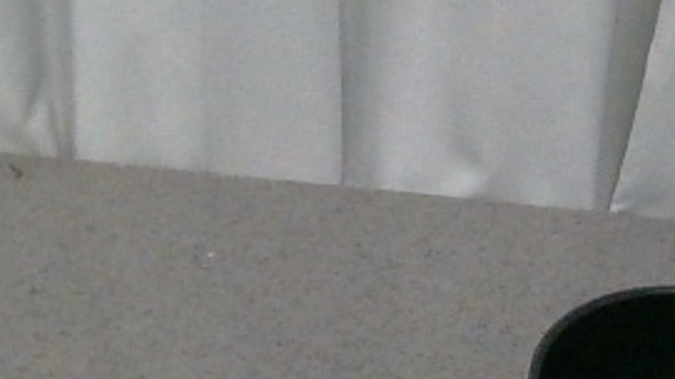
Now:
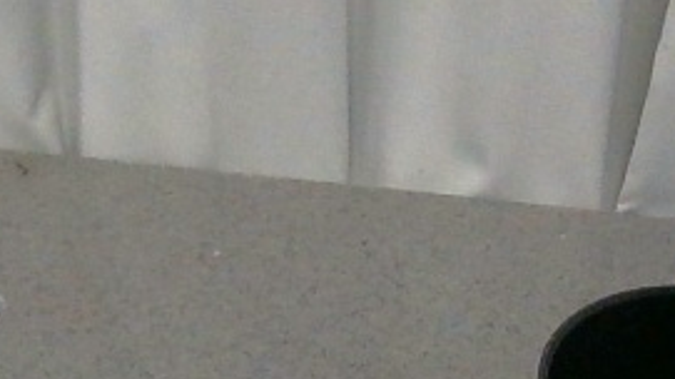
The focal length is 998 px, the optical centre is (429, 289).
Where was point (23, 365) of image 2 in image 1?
[17, 368]
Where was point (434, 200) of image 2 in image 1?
[428, 201]
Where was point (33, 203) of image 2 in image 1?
[28, 206]
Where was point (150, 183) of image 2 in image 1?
[145, 185]
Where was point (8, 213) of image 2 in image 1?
[3, 216]
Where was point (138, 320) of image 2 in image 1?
[132, 322]
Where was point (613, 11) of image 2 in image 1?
[606, 11]
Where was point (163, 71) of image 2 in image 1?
[157, 73]
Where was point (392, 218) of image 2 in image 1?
[386, 219]
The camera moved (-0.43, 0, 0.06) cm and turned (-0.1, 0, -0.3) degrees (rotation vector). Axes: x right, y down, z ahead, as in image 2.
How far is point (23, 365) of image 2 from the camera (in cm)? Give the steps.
Match in image 1: (17, 368)
Lens distortion: small
Corrected for the turn = (17, 368) rotated by (0.1, 0, 0.3) degrees = (17, 364)
Shift in x = 17 − 23 = -6 px, too small to triangulate
Depth by eye ≈ 54.9 cm
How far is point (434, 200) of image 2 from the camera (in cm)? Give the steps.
Match in image 1: (428, 201)
Lens distortion: small
Corrected for the turn = (428, 201) rotated by (0.1, 0, 0.3) degrees = (428, 199)
Shift in x = 428 − 434 = -6 px, too small to triangulate
Depth by eye ≈ 72.4 cm
